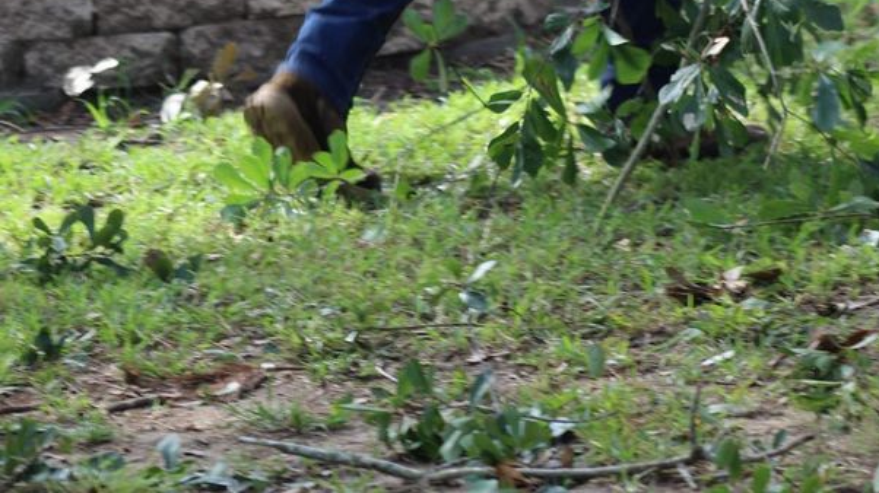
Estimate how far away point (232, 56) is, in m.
11.367
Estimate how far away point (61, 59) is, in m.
11.187
